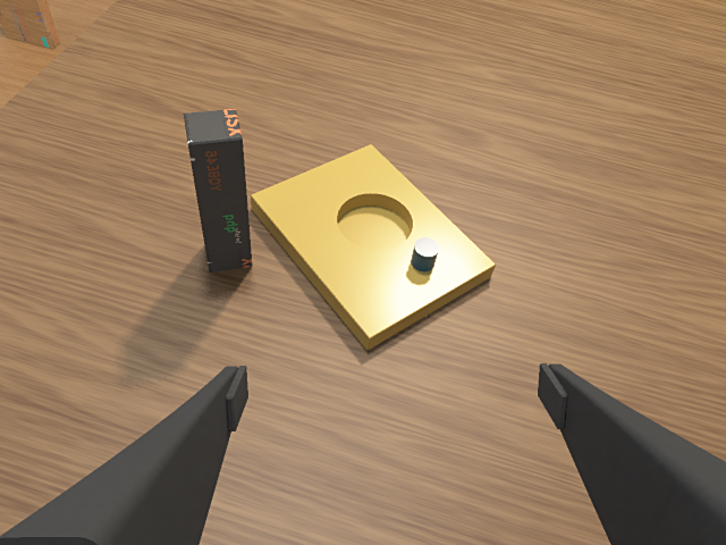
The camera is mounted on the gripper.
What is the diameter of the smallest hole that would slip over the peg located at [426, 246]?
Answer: 1.5 cm
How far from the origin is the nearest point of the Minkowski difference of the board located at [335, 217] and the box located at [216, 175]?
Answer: 1.5 cm
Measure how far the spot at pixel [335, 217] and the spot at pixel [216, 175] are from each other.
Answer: 9.8 cm
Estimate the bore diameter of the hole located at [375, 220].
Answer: 4.9 cm
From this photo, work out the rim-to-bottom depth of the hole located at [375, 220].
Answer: 1.1 cm
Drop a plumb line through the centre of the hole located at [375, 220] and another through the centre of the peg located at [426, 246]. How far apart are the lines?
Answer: 4.3 cm
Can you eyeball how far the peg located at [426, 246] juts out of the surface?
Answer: 1.4 cm
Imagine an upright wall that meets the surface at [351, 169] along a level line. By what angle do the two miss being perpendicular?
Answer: 0°
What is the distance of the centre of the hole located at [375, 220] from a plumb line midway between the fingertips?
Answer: 20.1 cm
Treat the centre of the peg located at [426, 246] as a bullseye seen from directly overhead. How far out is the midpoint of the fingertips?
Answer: 17.5 cm
